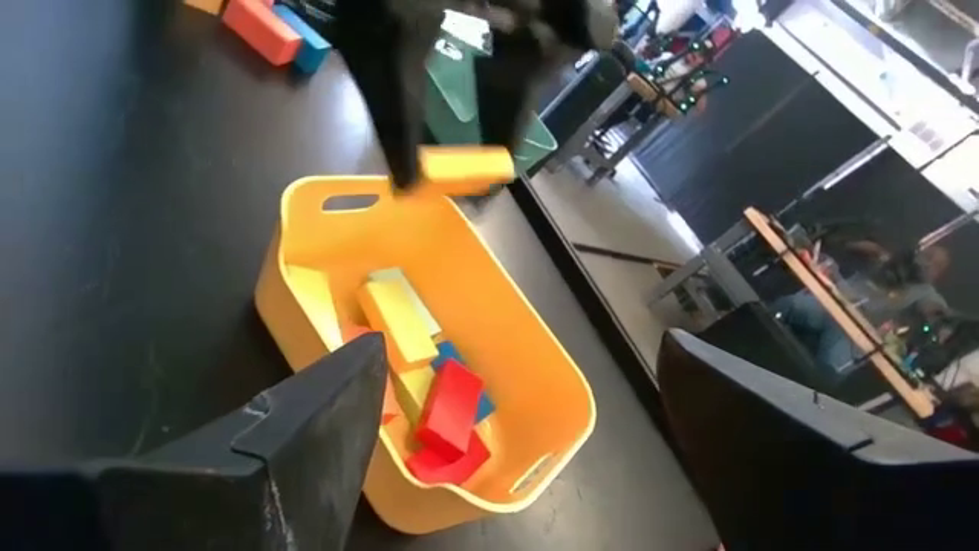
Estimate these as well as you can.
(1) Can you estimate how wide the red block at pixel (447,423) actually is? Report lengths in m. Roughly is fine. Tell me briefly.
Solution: Looks like 0.03 metres.
